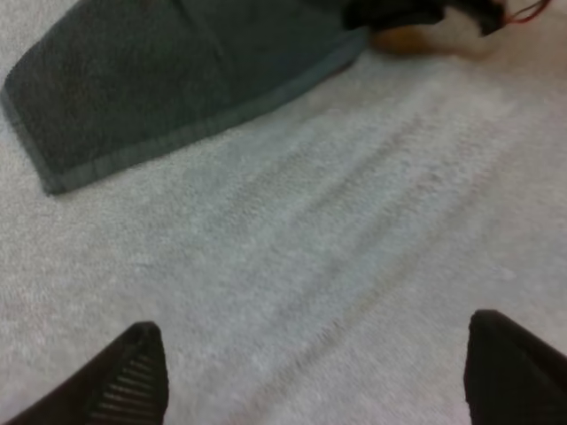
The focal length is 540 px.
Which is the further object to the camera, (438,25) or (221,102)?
(438,25)

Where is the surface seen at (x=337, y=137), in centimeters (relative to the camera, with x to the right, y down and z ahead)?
(3.2, -6.3, 40.2)

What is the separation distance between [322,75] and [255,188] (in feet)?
0.377

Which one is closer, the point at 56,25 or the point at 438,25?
the point at 56,25

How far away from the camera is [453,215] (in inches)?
15.34

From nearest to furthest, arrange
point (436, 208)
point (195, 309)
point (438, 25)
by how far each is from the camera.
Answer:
point (195, 309), point (436, 208), point (438, 25)

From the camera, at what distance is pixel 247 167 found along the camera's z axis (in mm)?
377

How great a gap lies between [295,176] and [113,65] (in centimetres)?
14.9

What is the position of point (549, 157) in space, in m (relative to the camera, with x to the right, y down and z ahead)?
(0.201, -0.051, 0.429)

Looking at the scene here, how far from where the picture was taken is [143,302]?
323 mm

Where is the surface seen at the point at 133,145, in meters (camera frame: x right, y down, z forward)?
(-0.109, -0.052, 0.366)

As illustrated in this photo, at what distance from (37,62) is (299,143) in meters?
0.190

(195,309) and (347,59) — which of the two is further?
(347,59)

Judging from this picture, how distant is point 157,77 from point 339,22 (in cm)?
15.8

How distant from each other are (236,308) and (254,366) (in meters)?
0.036

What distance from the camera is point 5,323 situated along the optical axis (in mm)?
304

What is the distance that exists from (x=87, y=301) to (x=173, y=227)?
68 millimetres

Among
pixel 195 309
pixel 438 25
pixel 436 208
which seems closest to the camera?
pixel 195 309

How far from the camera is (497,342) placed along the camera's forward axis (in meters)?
0.090

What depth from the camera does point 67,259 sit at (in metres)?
0.326

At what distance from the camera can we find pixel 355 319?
0.342 metres

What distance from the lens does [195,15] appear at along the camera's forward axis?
0.415 meters

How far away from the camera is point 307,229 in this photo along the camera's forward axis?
364 mm
